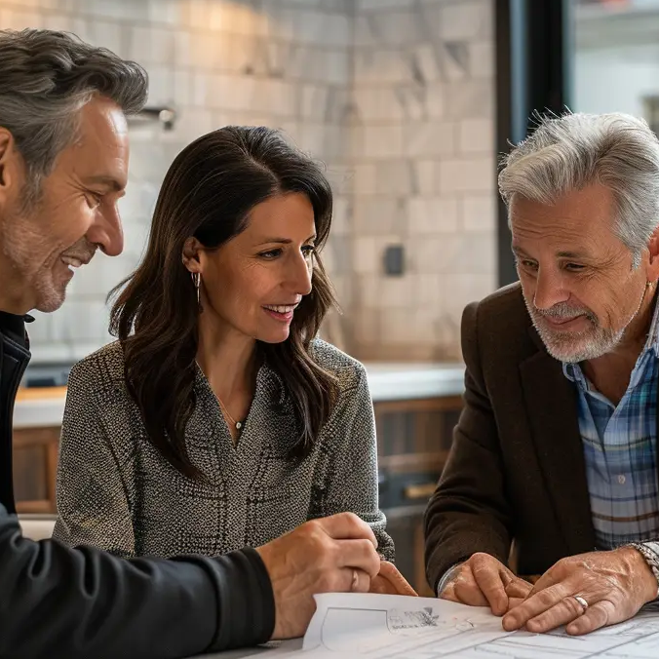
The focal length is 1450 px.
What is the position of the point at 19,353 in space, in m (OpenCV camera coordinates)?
(-0.37, 0.03, 1.72)

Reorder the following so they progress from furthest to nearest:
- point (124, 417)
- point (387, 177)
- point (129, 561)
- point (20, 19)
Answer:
1. point (387, 177)
2. point (20, 19)
3. point (124, 417)
4. point (129, 561)

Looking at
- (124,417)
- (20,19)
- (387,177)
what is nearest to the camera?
(124,417)

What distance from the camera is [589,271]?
2126mm

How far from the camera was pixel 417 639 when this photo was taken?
4.89 ft

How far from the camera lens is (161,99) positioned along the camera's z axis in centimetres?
451

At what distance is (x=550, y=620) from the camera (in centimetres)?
154

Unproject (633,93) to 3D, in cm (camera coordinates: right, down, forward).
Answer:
(101, -79, 484)

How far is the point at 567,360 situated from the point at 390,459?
2.00m

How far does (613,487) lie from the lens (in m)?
2.21

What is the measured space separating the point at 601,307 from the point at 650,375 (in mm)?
148

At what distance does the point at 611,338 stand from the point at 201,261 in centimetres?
62

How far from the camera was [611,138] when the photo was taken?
212cm

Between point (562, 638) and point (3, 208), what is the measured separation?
0.76 m

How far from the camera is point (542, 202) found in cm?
212

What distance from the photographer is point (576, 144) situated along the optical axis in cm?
212

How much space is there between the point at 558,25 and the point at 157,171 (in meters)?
1.41

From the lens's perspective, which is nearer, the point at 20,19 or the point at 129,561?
the point at 129,561

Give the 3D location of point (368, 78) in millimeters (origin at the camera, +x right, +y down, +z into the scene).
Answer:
(138, -877, 5070)

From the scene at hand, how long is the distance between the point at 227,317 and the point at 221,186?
0.19 m

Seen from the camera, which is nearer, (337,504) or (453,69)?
(337,504)

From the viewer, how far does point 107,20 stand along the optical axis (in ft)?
14.4

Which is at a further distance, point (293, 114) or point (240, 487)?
point (293, 114)
